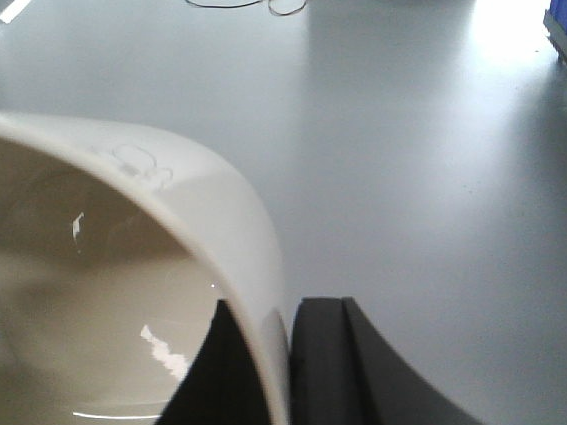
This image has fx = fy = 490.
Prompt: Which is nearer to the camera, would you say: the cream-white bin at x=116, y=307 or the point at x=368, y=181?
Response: The cream-white bin at x=116, y=307

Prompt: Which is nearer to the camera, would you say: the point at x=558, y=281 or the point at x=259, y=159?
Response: The point at x=558, y=281

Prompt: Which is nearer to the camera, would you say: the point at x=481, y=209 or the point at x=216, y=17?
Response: The point at x=481, y=209

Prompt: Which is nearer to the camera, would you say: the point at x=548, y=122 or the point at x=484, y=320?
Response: The point at x=484, y=320

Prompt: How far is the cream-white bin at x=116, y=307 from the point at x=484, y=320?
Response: 1.24m

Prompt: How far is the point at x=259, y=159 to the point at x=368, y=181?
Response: 0.39m

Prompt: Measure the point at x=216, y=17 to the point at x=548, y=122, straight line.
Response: 1.64m

